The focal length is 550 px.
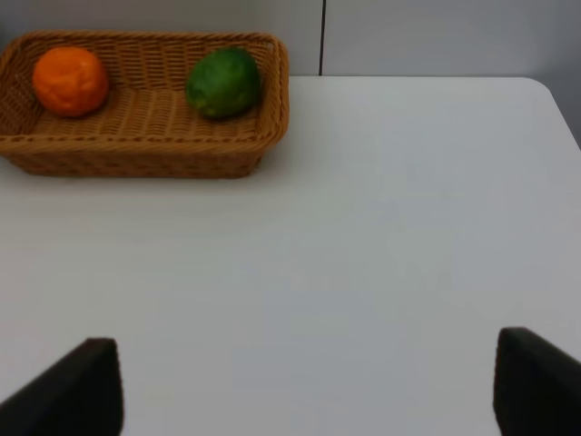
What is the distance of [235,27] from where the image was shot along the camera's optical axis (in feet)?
2.208

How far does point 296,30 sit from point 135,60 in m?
0.197

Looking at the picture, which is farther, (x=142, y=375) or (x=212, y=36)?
(x=212, y=36)

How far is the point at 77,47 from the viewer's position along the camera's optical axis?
2.039 feet

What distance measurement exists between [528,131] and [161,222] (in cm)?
43.1

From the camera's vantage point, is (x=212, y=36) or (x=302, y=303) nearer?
(x=302, y=303)

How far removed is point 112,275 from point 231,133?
21.6 cm

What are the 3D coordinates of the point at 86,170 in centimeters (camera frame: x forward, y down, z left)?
(55.3, -5.2, 20.3)

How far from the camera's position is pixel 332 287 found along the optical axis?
1.562ft

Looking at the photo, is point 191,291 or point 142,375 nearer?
point 142,375

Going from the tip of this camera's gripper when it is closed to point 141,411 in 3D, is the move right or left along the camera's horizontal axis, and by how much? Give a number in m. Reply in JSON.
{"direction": "left", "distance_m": 0.110}

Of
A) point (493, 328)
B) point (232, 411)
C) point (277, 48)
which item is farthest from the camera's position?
point (277, 48)

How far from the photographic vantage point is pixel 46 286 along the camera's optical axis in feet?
1.557

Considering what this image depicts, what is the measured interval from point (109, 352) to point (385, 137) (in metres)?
0.548

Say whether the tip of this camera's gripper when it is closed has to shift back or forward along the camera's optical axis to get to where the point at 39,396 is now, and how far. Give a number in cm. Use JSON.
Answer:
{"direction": "back", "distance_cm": 2.7}

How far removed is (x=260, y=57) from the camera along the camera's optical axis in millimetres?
649

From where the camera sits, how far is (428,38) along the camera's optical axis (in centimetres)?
68.8

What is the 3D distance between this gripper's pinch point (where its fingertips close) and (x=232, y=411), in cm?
30.0

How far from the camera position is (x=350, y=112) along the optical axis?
66.9cm

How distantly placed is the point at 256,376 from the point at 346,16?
0.452 m

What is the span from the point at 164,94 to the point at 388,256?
0.351m

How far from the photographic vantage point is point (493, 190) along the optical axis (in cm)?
56.8

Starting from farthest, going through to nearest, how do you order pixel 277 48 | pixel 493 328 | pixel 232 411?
pixel 277 48
pixel 493 328
pixel 232 411

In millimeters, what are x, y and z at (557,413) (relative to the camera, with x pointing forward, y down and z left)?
(100, 35, -49)

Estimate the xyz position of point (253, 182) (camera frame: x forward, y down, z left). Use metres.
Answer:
(0.574, -0.042, 0.036)

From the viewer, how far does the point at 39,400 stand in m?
0.093

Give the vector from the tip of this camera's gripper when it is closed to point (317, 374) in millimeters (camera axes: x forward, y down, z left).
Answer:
(297, 85, -17)
